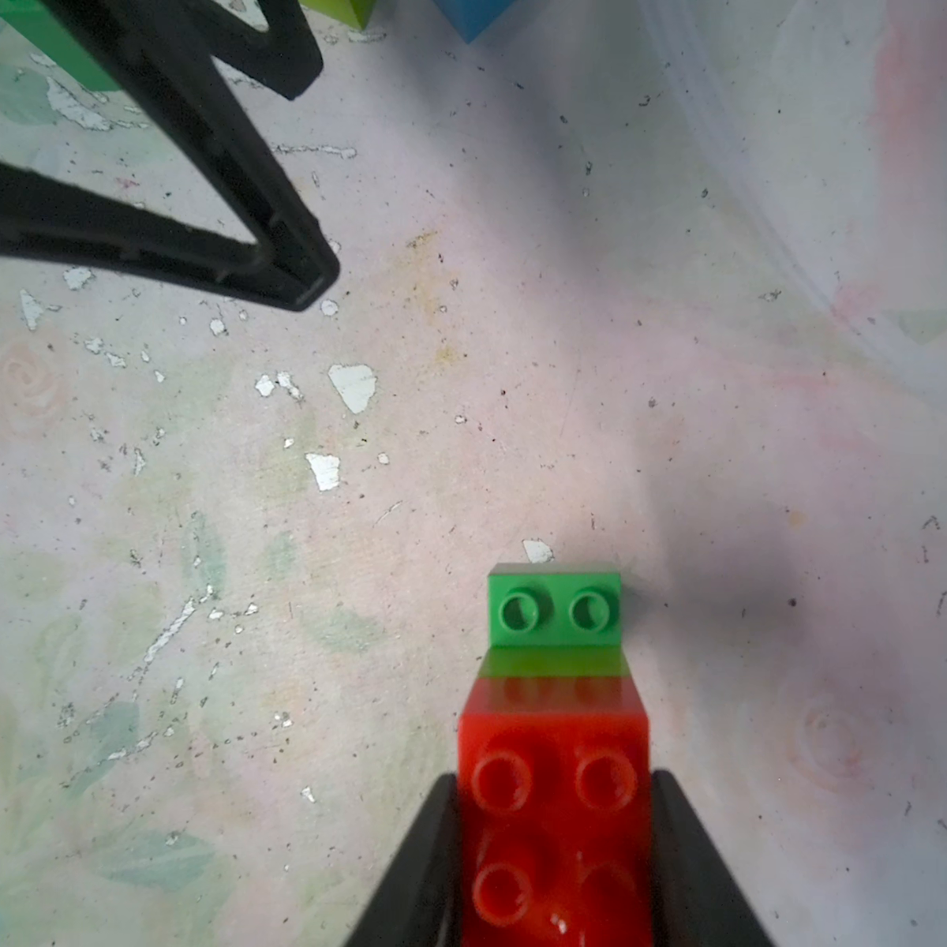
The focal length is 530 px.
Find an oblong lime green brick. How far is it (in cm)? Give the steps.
Position in the image: (552, 606)
Edge pixels: (488, 605), (620, 605)
Size in pixels = 620 - 488 = 132 px
Actual size ≈ 2.8 cm
Depth = focal length * actual size / size in pixels = 530 * 2.8 / 132 = 11.2 cm
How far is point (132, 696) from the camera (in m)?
0.229
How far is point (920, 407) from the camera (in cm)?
22.3
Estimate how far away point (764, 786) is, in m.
0.224
